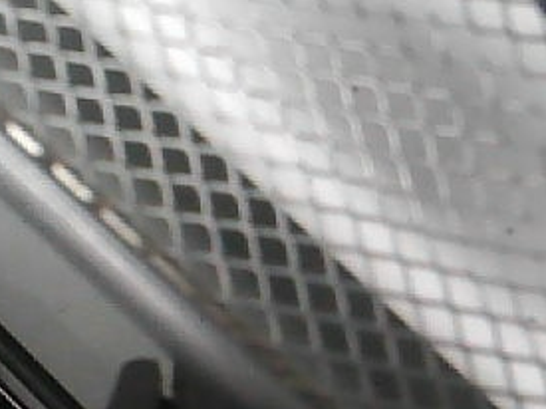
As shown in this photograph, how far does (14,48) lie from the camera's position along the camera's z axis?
0.535ft

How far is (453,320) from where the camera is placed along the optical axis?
19.3 centimetres

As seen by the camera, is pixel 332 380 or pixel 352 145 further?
pixel 352 145

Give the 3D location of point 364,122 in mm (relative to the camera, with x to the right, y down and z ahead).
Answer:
(17, -16, 192)

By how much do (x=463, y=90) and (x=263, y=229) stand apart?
4.9 centimetres

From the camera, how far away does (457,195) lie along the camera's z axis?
7.60 inches

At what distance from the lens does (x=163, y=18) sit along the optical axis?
0.618ft

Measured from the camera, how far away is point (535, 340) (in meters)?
0.194

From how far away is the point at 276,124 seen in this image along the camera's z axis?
19.0 centimetres

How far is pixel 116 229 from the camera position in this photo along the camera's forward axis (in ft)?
0.427

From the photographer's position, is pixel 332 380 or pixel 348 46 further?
pixel 348 46

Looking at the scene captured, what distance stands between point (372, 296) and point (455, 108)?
41 millimetres

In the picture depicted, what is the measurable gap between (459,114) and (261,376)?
0.265 ft

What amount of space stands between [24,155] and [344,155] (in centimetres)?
8.2

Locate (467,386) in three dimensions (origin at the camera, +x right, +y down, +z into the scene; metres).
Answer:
(0.035, 0.033, 0.185)

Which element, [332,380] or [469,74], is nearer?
[332,380]

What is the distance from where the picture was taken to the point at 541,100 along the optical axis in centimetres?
19.3

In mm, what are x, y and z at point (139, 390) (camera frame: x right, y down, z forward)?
(-14, 20, 103)

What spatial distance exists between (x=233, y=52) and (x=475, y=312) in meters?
0.068

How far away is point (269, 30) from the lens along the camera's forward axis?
7.47 inches

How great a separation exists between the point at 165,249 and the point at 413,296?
59 mm
